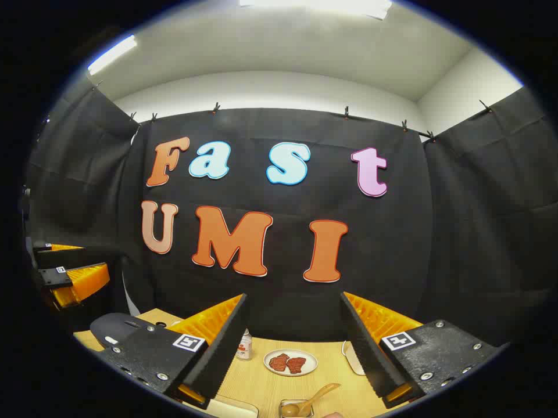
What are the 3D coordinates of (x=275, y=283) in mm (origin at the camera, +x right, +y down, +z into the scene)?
(-20, 356, 730)

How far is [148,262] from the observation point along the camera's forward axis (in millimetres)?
809

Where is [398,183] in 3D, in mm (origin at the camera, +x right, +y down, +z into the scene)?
(580, -148, 772)

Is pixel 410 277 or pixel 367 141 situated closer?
pixel 410 277

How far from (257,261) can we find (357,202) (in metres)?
0.518

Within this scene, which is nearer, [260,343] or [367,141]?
[260,343]

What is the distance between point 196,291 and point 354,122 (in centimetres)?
125.9

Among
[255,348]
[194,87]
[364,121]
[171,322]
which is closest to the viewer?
[255,348]

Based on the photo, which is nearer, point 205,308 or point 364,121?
point 205,308

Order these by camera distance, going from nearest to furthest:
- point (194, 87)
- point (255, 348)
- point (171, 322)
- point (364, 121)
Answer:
point (255, 348) < point (171, 322) < point (364, 121) < point (194, 87)

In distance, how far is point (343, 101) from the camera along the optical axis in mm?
1455

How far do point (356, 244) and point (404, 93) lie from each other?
7.905 ft

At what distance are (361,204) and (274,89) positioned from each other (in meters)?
1.519

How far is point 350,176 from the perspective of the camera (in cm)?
79.0

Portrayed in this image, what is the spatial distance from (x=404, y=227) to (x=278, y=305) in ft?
2.296

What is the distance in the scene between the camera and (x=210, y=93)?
1422 mm

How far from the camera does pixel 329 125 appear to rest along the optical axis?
849 millimetres

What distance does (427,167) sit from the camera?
0.799m

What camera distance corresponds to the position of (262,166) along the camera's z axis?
2.694 feet

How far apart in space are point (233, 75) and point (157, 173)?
5.056 feet

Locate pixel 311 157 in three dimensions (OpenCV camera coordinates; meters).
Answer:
(0.147, -0.268, 0.817)

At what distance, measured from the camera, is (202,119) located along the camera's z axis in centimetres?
90.0

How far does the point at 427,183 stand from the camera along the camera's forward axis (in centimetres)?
76.1
